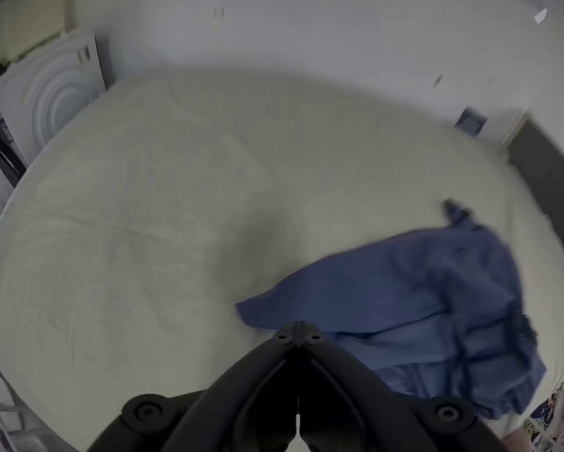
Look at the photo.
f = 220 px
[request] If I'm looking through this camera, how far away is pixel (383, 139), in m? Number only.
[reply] 0.497
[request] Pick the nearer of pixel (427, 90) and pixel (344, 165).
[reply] pixel (344, 165)
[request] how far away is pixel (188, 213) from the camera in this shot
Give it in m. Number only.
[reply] 0.311
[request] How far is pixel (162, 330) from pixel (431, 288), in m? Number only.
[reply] 0.386
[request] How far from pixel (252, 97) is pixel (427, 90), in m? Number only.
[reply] 0.809
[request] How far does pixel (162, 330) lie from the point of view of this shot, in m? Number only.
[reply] 0.222
